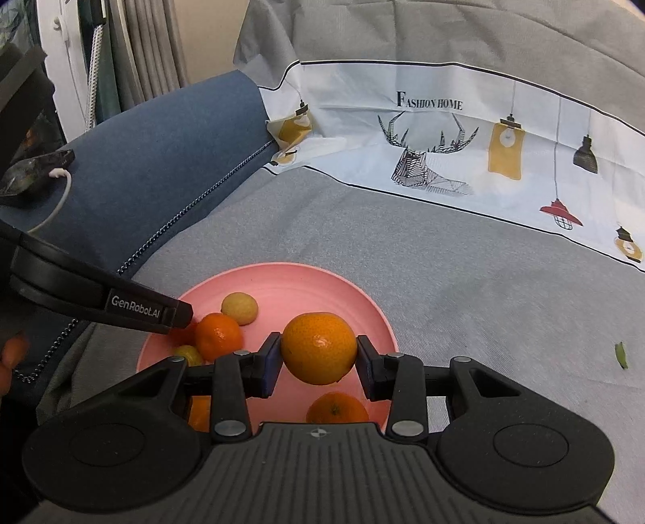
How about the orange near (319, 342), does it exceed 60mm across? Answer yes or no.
No
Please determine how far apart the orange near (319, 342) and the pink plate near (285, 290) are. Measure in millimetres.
Around 151mm
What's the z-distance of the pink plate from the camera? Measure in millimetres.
Around 271mm
